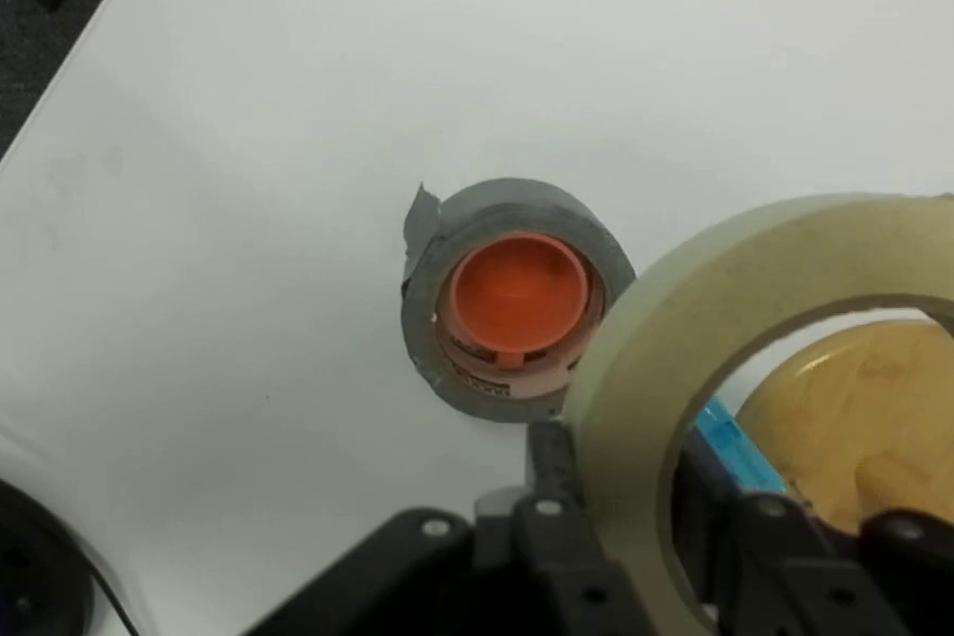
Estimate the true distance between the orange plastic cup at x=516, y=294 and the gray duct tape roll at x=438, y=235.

~5.0 centimetres

